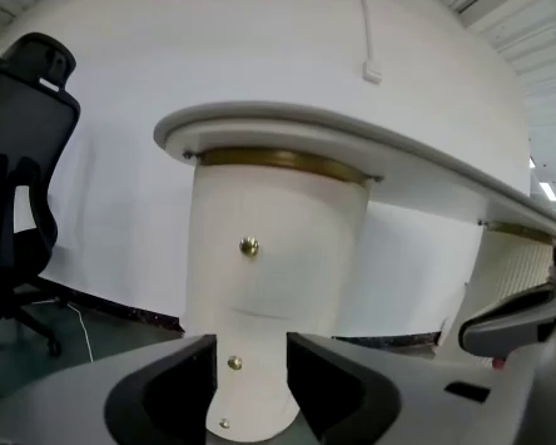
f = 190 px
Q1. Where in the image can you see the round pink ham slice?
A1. no round pink ham slice visible

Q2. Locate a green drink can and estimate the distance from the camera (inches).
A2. not in the image

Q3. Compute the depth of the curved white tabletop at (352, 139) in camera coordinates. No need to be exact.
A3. 7 inches

